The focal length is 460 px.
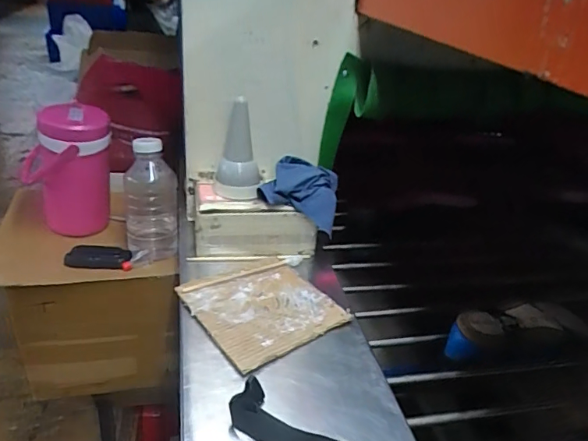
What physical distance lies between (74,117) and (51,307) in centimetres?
33.8

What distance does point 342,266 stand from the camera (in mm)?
830

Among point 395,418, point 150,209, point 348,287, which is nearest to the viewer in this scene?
point 395,418

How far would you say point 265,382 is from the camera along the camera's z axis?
52.7cm

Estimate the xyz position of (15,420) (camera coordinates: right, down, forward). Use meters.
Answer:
(-0.791, 0.567, 1.316)

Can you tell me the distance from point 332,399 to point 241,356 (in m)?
0.118

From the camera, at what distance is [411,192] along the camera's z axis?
3.285 feet

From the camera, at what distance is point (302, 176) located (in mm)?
734

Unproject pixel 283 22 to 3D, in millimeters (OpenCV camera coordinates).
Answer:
(-16, -294, 690)

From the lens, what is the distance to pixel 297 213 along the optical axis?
728 mm

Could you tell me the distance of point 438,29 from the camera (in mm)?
847

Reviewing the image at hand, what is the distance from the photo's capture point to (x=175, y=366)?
3.075 ft

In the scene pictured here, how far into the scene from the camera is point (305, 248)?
0.757 m

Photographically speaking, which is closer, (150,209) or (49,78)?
(150,209)

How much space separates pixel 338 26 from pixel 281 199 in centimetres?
30.2

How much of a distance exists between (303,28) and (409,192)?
442mm

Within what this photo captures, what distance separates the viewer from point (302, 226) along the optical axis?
73.9 cm

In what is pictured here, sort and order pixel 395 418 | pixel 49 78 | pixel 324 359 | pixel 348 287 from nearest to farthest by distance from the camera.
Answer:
pixel 395 418, pixel 324 359, pixel 348 287, pixel 49 78

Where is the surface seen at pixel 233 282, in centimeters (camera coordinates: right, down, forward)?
(-8.8, 9.0, 67.3)

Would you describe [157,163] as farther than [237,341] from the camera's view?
Yes

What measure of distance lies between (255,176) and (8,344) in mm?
1324

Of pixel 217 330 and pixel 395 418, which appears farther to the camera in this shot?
pixel 217 330

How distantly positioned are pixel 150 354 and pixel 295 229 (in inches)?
16.41
